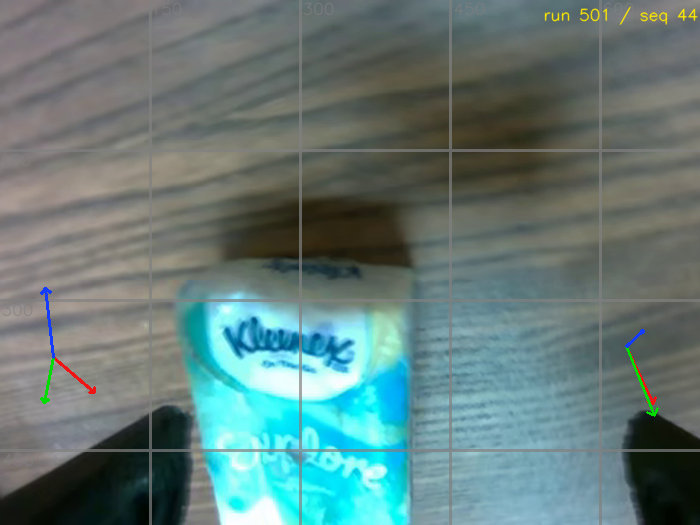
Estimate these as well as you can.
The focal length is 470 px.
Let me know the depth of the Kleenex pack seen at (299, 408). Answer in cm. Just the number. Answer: 11
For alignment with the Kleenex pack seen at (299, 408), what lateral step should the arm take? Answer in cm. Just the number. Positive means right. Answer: -3
